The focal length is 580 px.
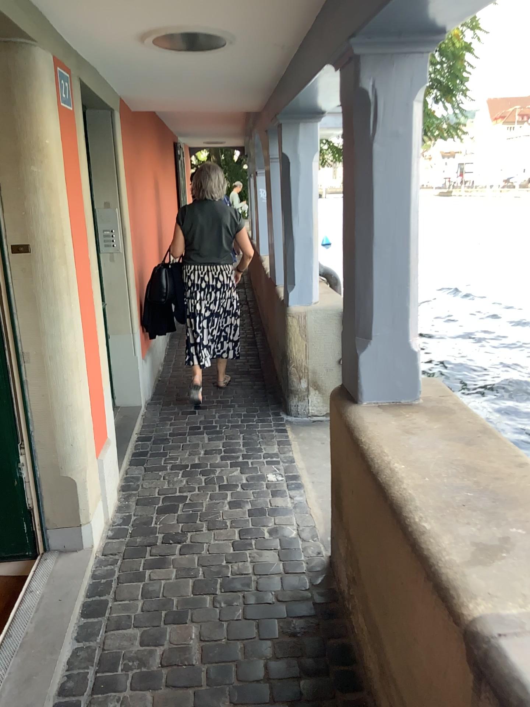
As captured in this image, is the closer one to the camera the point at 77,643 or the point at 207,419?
the point at 77,643

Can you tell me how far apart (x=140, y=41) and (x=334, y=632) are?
7.56 feet

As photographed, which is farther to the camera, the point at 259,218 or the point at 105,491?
the point at 259,218

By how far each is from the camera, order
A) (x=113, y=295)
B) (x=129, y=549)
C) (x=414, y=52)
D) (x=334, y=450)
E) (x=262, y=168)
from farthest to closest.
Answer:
(x=262, y=168) → (x=113, y=295) → (x=129, y=549) → (x=334, y=450) → (x=414, y=52)

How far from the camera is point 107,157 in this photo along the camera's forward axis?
350 cm

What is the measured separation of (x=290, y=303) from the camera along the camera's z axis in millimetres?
3928

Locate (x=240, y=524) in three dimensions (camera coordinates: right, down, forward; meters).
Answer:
(-0.11, 0.81, 2.64)

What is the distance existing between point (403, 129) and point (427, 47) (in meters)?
0.23

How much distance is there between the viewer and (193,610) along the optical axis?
6.86 feet

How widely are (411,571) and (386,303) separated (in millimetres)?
919

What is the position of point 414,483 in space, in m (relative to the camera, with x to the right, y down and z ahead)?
(0.37, 0.34, 1.44)

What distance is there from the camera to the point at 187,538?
2.54 m

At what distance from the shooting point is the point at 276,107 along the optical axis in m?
3.53

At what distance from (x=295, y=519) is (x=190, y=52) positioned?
211 cm

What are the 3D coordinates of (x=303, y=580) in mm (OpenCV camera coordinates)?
(154, 904, 2242)

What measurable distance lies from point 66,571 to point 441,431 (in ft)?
5.00

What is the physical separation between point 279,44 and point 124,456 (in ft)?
7.45

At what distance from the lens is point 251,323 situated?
4461 millimetres

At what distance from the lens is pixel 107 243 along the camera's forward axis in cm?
362

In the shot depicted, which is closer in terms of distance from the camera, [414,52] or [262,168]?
[414,52]

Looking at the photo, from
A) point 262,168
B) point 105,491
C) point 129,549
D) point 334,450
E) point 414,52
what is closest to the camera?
point 414,52

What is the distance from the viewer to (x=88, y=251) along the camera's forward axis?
95.0 inches

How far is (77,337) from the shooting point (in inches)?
90.0
